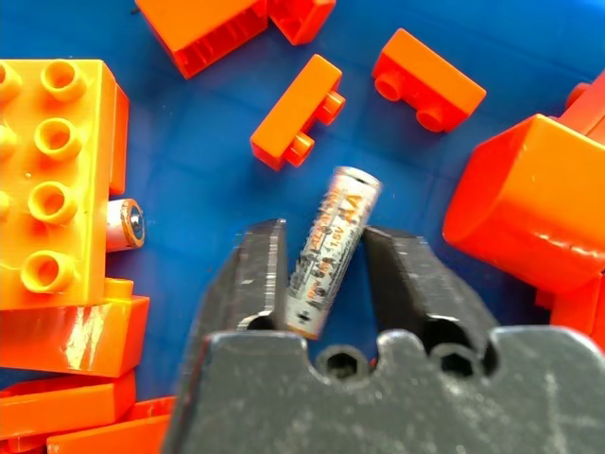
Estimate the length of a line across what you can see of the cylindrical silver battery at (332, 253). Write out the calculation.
True span ≈ 1.3 cm
Edges: (305, 242), (349, 260)
Apparent span = sqrt((349 - 305)^2 + (260 - 242)^2) = 48 px
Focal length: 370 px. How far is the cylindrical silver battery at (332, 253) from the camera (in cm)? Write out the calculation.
Depth = focal length * true span / apparent span = 370 * 1.3 / 48 = 10.0 cm
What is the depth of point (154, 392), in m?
0.105
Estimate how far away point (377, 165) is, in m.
0.121
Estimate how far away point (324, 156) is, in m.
0.120
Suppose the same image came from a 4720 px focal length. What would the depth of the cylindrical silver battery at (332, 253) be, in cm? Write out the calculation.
Depth = focal length * true span / apparent span = 4720 * 1.3 / 48 = 127.8 cm
